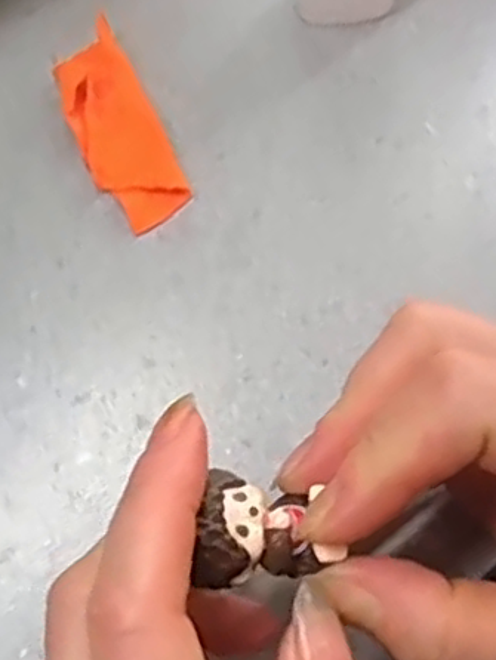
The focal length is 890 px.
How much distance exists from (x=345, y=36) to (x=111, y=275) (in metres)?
0.123

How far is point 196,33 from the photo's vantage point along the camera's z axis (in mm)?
314

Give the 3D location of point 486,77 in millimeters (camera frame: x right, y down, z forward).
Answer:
(82, -87, 314)

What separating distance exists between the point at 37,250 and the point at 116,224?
0.026 meters

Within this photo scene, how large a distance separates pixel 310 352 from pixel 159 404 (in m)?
0.048

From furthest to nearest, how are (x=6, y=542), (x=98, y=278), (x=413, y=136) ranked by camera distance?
(x=413, y=136) → (x=98, y=278) → (x=6, y=542)

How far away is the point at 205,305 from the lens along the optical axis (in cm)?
27.5

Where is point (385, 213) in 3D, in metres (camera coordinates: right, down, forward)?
(0.044, -0.038, 0.291)

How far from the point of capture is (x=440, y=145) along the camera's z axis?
303mm

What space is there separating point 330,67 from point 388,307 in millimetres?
92

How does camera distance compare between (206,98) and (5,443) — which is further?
(206,98)

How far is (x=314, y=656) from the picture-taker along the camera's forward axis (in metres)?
0.179

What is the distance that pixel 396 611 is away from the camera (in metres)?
0.189

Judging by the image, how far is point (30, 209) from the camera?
0.281 m

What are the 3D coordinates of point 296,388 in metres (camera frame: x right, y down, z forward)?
(0.014, 0.017, 0.266)

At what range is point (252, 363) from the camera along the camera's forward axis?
0.882 feet

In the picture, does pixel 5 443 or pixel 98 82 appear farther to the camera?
pixel 98 82

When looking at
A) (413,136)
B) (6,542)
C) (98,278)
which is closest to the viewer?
(6,542)

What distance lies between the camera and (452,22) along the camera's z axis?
320 mm

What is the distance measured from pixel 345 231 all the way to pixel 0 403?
0.120 meters

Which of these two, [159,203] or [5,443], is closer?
[5,443]

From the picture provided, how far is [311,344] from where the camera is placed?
272 millimetres

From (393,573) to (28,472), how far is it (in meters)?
0.110
